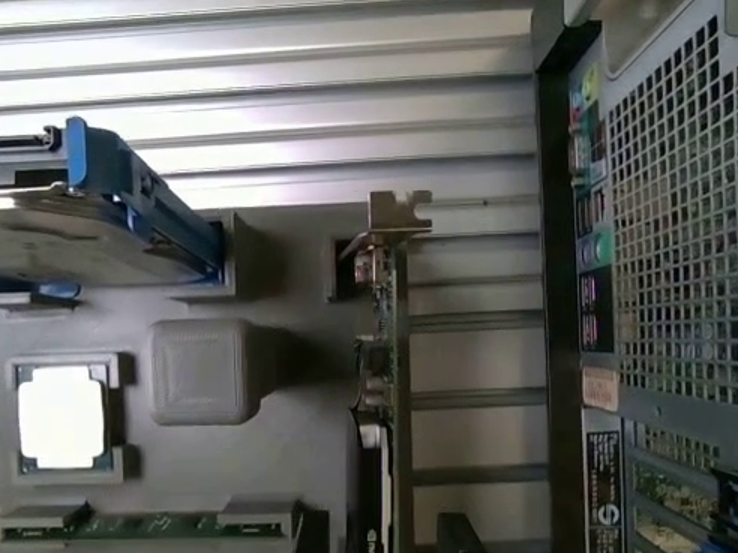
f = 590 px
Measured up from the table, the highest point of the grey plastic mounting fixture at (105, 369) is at 2.0 cm.
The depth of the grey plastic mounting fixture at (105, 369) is 29.4 cm.
